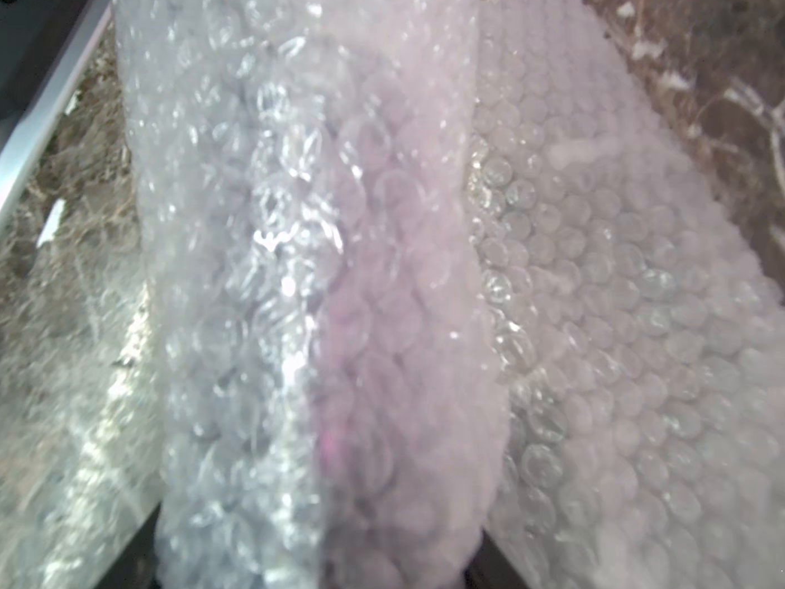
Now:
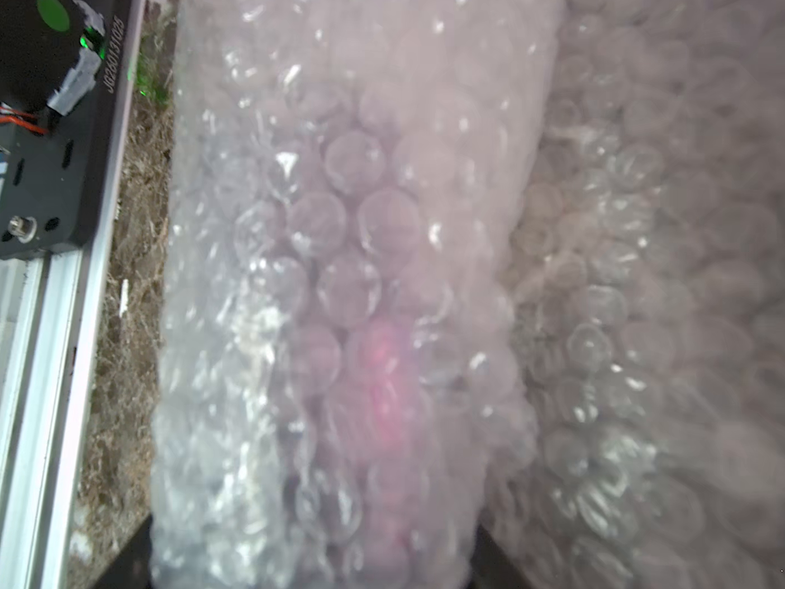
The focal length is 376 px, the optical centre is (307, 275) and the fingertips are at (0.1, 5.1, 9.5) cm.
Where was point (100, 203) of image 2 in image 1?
[44, 81]
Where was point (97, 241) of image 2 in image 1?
[23, 128]
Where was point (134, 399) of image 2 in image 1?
[35, 365]
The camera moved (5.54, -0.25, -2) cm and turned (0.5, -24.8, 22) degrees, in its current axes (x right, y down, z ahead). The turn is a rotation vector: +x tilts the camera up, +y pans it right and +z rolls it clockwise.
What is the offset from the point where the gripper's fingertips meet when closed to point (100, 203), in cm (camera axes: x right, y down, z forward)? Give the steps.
Match in image 1: (44, 81)
Lens distortion: small
With the camera's turn undone = (44, 81) rotated by (-0.5, 24.8, -22) degrees = (197, 185)
Parallax in x = 197 - 100 = 97 px
Pixels from centre = 197 - 307 = -110 px
Depth = (focal length * move right - pixels from centre * move ahead) / parallax = (376 * 5.54 - (-110) * (-2)) / 97 = (2083.04 - 220) / 97 = 1863.04 / 97 = 19.2 cm
Right of the camera: about -10.6 cm
Down from the camera: about -3.4 cm
Offset = (right, down, depth) - fingertips = (-10.6, -3.4, 19.2) - (0.1, 5.1, 9.5) = (-10.7, -8.5, 9.7) cm
Between the fingers? no
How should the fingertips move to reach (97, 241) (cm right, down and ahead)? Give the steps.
Match in image 1: (23, 128)
Lens distortion: small
With the camera's turn undone = (23, 128) rotated by (-0.5, 24.8, -22) degrees = (198, 227)
Parallax in x = 198 - 97 = 101 px
Pixels from centre = 198 - 307 = -109 px
Depth = (focal length * move right - pixels from centre * move ahead) / parallax = (376 * 5.54 - (-109) * (-2)) / 101 = (2083.04 - 218) / 101 = 1865.04 / 101 = 18.5 cm
Right of the camera = (x - centre x) * depth / focal length = (97 - 307) * 18.5 / 376 = -10.3 cm
Down from the camera = (y - centre y) * depth / focal length = (241 - 275) * 18.5 / 376 = -1.7 cm
Offset = (right, down, depth) - fingertips = (-10.3, -1.7, 18.5) - (0.1, 5.1, 9.5) = (-10.4, -6.8, 9.0) cm
Between the fingers? no
